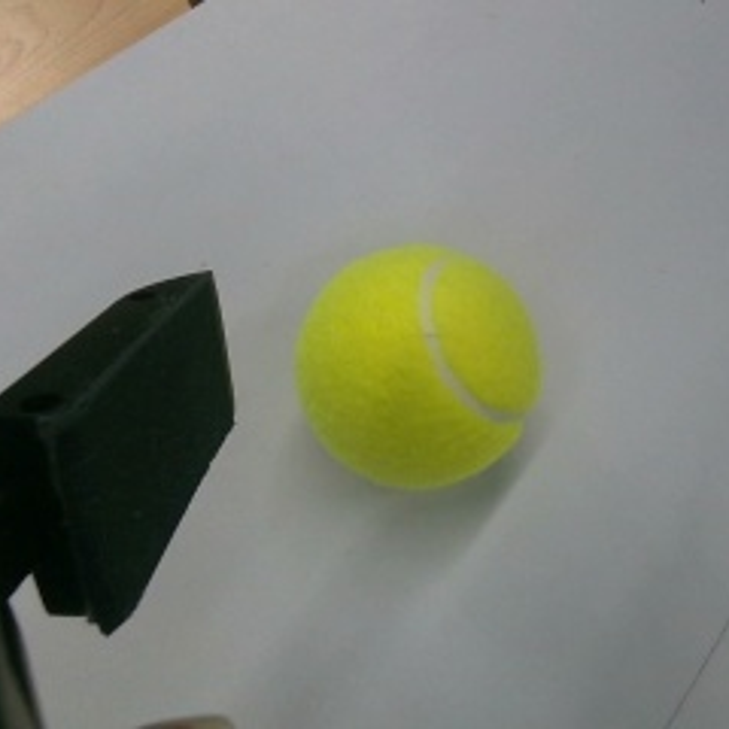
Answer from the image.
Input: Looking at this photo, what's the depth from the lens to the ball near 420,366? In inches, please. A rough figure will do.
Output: 6 inches
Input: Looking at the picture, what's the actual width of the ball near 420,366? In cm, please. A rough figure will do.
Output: 6 centimeters
